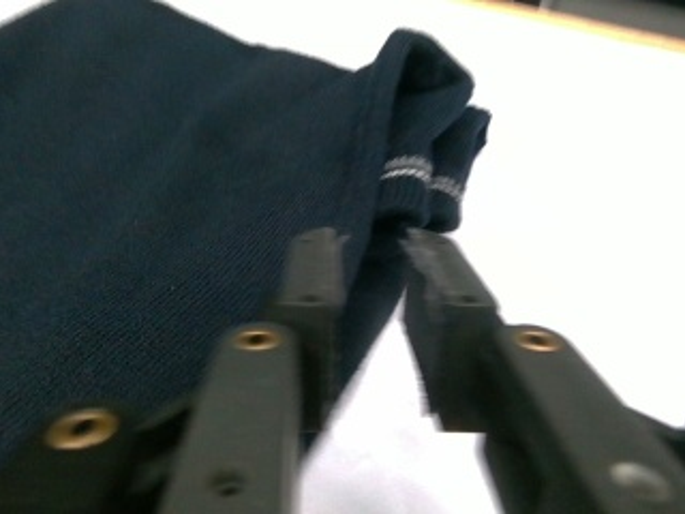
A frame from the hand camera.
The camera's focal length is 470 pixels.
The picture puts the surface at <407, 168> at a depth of 159mm.
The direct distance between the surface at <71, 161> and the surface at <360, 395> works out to 147mm.
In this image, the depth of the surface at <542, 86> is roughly 283mm.
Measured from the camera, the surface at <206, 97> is 216mm away.
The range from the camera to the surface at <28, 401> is 98mm.
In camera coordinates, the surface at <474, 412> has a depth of 84mm.
